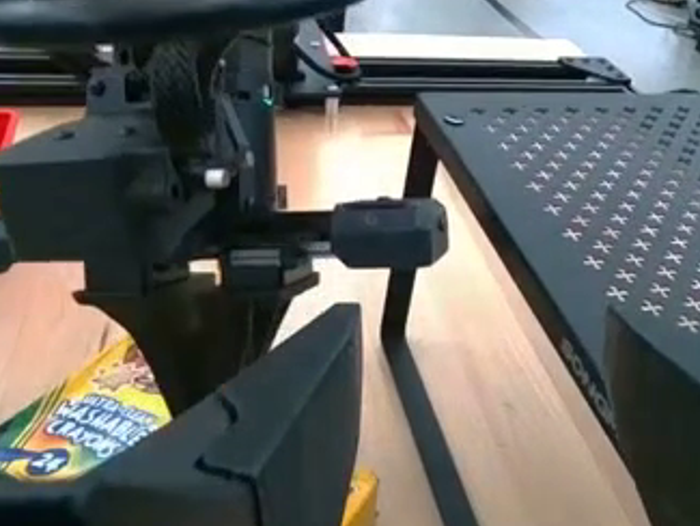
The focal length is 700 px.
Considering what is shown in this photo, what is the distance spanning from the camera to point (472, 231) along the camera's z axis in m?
0.504

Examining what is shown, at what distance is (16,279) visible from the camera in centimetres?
43.3

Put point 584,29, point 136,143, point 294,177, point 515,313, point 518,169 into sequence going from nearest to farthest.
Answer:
point 136,143, point 518,169, point 515,313, point 294,177, point 584,29

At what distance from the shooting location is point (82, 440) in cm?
30.9

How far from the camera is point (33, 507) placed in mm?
37

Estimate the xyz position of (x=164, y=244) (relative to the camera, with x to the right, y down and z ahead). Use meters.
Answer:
(-0.050, -0.005, 0.200)

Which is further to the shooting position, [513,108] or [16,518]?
[513,108]

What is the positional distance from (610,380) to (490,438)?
0.886 ft

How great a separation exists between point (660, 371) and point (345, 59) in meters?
0.621

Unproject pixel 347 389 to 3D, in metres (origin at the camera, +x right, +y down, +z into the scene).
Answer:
(0.000, 0.016, 0.093)

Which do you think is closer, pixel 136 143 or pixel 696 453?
pixel 696 453

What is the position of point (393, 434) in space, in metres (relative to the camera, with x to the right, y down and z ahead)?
(0.023, 0.086, 0.359)

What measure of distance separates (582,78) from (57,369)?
582 mm

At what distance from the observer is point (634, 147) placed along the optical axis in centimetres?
29.5

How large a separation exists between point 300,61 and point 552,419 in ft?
1.349

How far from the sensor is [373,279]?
0.453 metres

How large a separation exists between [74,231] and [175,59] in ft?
0.172

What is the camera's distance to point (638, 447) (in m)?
0.091

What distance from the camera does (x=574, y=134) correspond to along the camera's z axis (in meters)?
0.299

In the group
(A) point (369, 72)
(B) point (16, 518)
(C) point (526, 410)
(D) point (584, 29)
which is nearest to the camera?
(B) point (16, 518)

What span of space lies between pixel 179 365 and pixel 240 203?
2.13 inches

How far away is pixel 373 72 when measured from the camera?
68.8 centimetres

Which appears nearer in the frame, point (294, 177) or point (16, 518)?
point (16, 518)
